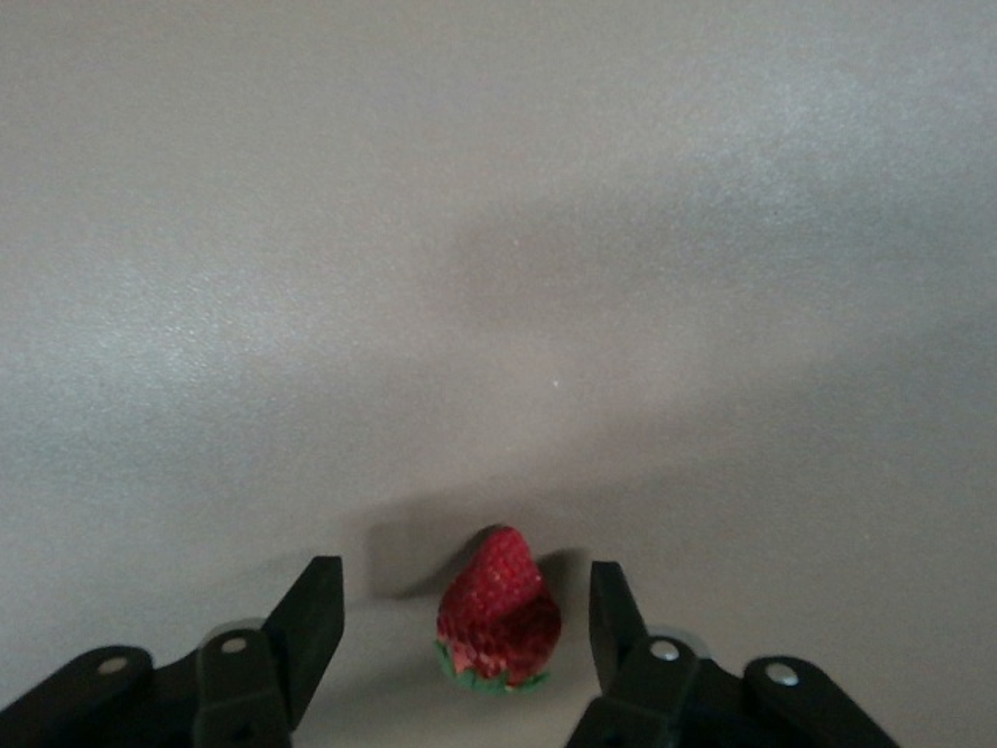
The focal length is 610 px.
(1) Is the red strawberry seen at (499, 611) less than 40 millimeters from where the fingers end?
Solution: Yes
